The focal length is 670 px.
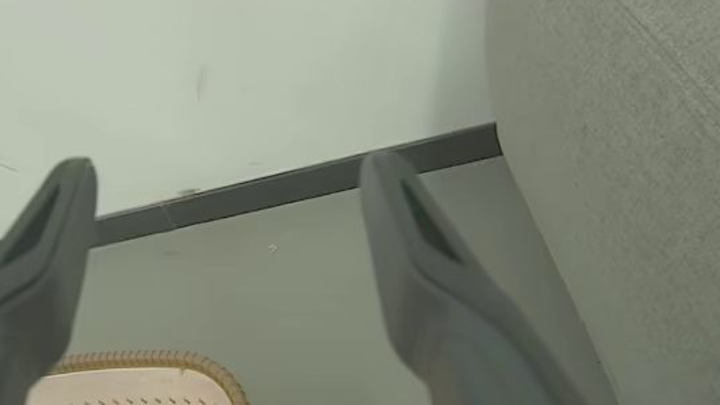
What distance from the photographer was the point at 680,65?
308 mm

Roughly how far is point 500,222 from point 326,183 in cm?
17.1

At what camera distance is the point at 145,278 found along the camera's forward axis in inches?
28.26

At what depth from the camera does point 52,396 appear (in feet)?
1.612

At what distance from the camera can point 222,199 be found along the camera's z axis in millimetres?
732

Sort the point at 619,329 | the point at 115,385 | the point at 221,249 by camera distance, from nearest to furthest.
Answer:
the point at 619,329
the point at 115,385
the point at 221,249

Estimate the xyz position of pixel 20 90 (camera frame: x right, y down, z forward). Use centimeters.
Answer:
(-32.1, -10.7, 59.4)

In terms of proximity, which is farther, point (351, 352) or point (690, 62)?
point (351, 352)

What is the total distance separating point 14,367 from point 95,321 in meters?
0.668

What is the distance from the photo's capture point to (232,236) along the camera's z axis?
28.90 inches

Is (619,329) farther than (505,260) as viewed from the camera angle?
No

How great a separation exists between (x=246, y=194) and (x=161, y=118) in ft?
0.440

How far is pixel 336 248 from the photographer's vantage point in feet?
2.288

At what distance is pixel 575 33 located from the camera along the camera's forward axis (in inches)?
14.74

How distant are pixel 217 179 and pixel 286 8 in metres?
0.217

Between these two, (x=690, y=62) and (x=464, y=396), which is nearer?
(x=464, y=396)

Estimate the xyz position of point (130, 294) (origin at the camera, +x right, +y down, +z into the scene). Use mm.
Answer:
(-243, 101, 705)

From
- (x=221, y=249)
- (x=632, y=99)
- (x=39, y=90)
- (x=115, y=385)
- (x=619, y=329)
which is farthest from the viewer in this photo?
(x=221, y=249)

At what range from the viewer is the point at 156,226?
0.747 m

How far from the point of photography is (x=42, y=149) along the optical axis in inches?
25.57

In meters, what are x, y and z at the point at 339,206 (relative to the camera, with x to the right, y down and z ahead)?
(-0.023, 0.004, 0.736)

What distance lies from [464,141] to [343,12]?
0.200 m

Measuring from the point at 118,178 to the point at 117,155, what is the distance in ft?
0.108
